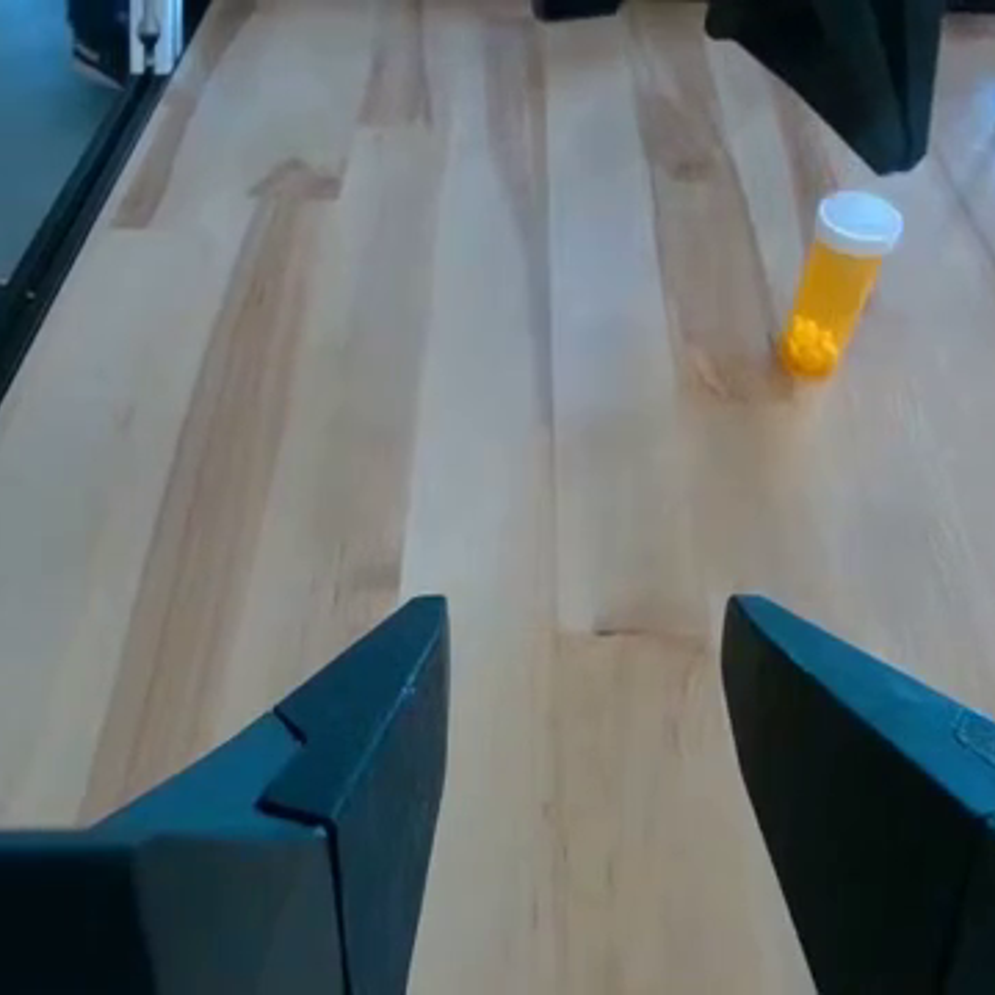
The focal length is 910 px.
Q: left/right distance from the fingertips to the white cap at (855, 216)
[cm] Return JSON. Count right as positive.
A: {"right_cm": 9}
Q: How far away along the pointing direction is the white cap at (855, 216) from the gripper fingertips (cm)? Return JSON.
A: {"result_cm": 20}
